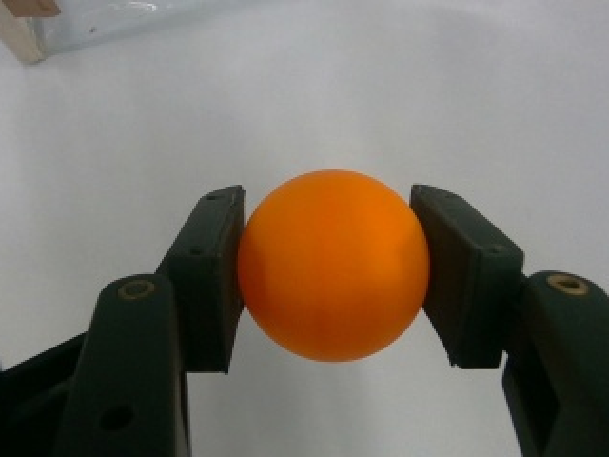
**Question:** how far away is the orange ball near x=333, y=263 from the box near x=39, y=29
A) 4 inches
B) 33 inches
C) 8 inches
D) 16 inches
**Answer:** C

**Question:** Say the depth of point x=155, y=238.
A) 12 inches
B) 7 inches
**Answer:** B

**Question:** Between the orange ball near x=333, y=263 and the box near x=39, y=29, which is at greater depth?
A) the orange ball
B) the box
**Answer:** B

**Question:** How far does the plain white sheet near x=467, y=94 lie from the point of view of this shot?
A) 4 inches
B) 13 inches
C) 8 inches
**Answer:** C

